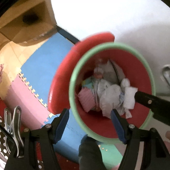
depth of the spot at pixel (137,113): 210 millimetres
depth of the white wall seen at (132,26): 189 millimetres
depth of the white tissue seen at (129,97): 246 millimetres
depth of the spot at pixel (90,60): 191 millimetres
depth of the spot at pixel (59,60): 641 millimetres
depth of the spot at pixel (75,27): 435 millimetres
